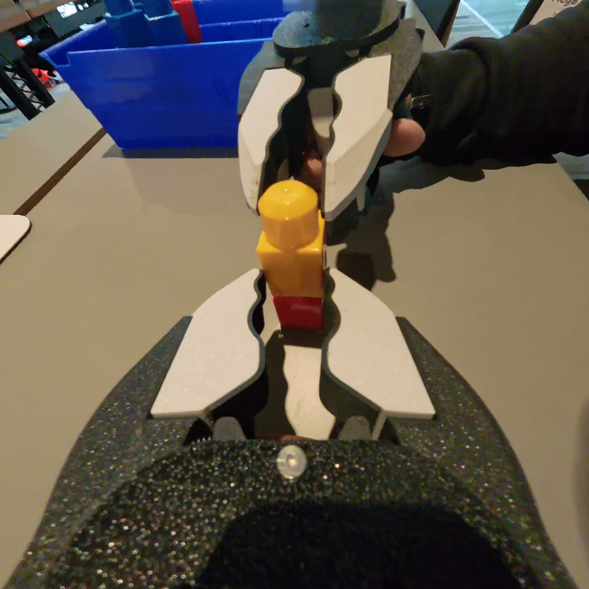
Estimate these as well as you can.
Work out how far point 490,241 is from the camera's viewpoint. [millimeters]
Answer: Close to 212 mm.
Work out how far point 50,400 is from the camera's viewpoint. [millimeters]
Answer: Close to 168 mm.
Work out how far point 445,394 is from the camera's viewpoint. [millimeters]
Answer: Close to 68 mm.
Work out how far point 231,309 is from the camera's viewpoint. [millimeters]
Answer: Close to 98 mm.
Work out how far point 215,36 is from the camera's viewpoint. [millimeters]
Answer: Close to 377 mm.
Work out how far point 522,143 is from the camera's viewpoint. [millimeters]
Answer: Close to 255 mm.
